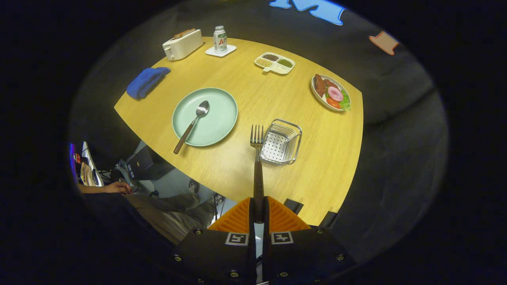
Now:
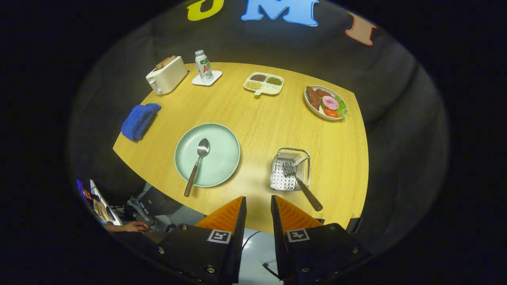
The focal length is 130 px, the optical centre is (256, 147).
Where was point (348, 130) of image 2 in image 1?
[346, 123]
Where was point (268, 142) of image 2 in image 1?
[266, 115]
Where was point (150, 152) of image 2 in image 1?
[150, 110]
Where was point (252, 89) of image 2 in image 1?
[262, 65]
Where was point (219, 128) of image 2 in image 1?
[222, 93]
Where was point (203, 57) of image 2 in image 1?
[222, 32]
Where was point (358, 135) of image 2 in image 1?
[354, 129]
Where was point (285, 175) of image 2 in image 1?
[275, 148]
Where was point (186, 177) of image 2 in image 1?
[180, 134]
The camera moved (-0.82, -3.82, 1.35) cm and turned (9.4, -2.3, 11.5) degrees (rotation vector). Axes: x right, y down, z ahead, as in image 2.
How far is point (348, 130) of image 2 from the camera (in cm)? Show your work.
In image 1: (346, 123)
Lens distortion: too large to triangulate
Depth ~ 41.6 cm
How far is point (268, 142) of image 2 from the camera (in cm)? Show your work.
In image 1: (266, 115)
Lens distortion: too large to triangulate
Depth ~ 39.1 cm
